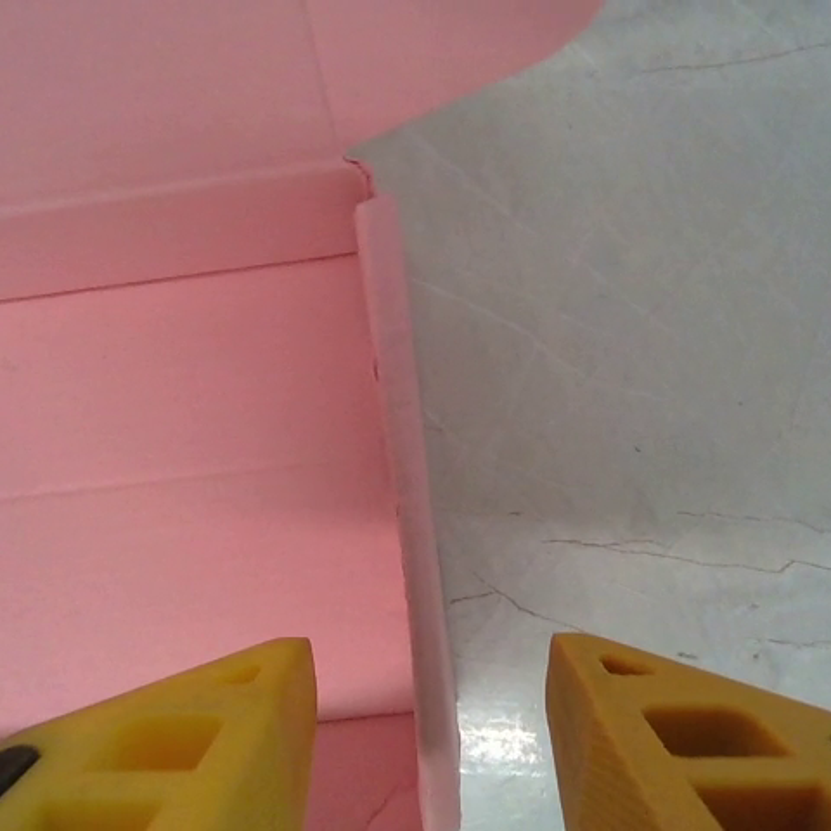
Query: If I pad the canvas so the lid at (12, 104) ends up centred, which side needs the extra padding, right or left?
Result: left
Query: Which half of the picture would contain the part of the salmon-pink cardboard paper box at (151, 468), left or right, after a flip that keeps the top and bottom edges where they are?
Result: right
